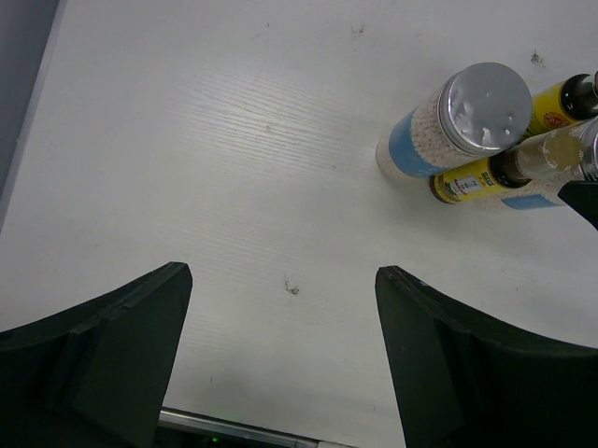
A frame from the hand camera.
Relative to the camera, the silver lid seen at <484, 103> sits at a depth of twenty-two centimetres.
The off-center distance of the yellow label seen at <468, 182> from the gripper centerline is fifteen centimetres right.
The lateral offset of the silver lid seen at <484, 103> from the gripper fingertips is twelve centimetres right.
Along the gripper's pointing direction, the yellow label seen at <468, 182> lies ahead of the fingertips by fourteen centimetres.
